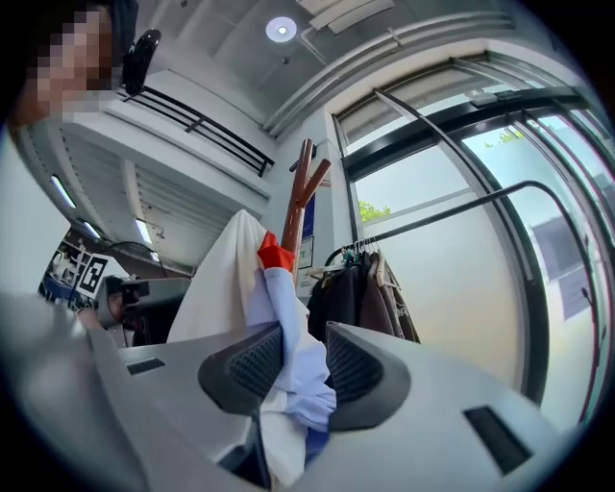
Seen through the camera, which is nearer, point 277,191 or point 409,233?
point 409,233

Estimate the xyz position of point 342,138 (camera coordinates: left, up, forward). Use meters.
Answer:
(-0.506, 1.593, 1.739)

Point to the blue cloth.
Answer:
(297, 375)

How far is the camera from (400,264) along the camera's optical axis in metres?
0.817

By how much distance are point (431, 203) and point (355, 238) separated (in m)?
0.598

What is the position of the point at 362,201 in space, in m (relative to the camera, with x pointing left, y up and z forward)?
(-0.492, 0.433, 1.199)

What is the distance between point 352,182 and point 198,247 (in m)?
3.879

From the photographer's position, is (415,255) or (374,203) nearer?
(415,255)

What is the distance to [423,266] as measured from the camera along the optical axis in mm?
713

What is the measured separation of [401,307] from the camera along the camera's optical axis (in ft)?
1.696

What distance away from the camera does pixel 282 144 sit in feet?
8.647

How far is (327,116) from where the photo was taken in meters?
1.784

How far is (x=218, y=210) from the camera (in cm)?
213.5

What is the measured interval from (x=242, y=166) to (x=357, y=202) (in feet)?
4.757

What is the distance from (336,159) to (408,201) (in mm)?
806

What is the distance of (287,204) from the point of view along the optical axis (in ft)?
4.450

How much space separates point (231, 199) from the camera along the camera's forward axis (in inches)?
59.56

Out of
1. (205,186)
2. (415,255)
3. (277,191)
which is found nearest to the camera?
(415,255)
